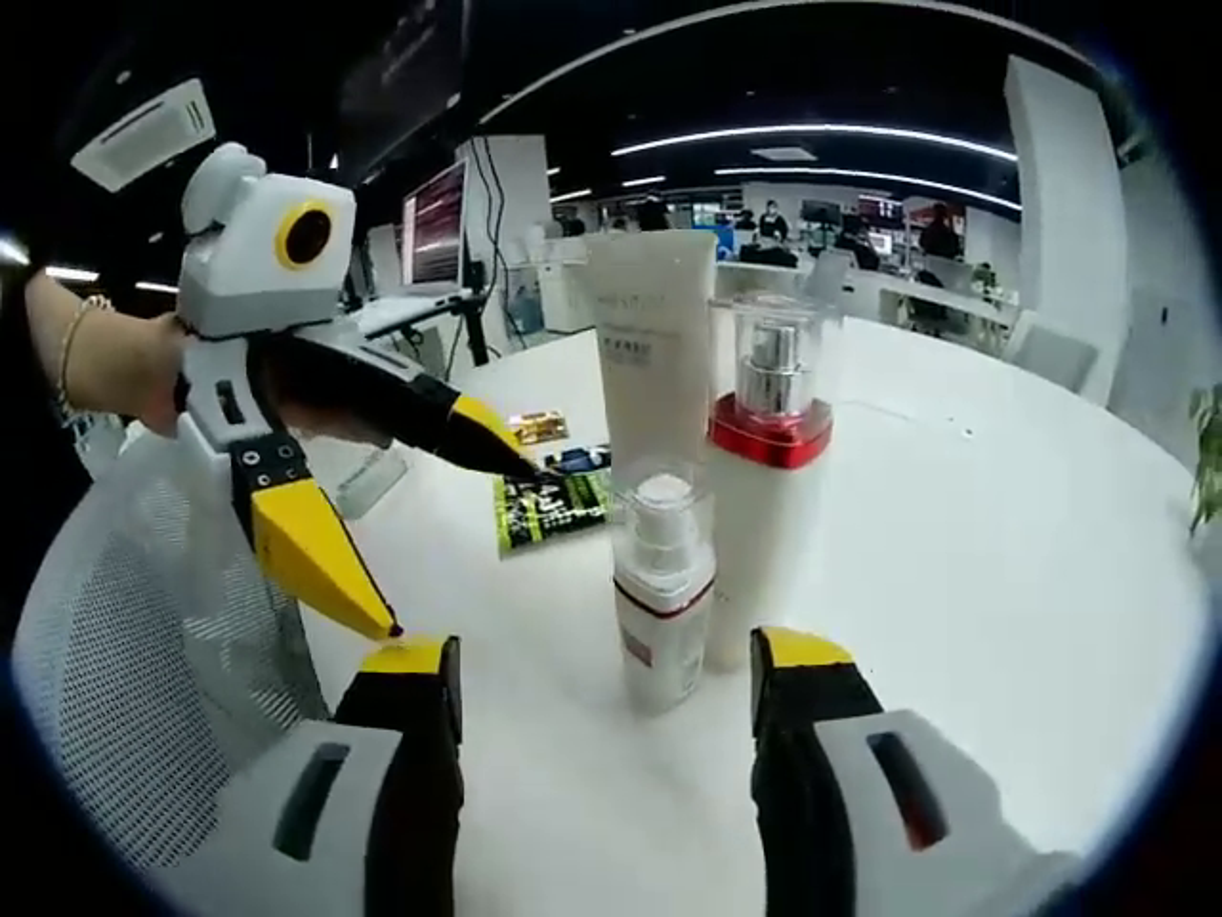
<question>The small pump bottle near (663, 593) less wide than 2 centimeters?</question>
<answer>no</answer>
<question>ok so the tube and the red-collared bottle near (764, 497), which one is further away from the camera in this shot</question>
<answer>the tube</answer>
